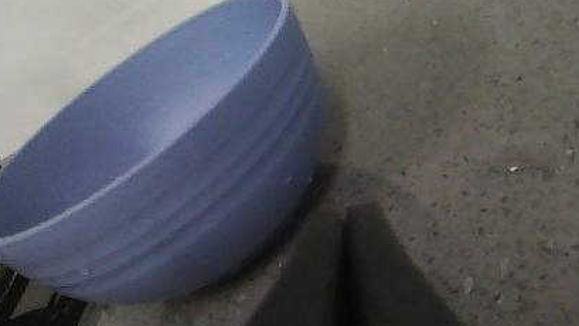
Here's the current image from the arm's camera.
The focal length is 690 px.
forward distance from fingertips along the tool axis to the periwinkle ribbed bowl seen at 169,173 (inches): 3.5
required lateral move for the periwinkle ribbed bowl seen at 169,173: left
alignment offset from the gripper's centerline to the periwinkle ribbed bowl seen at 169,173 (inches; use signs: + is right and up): -2.1, -1.3
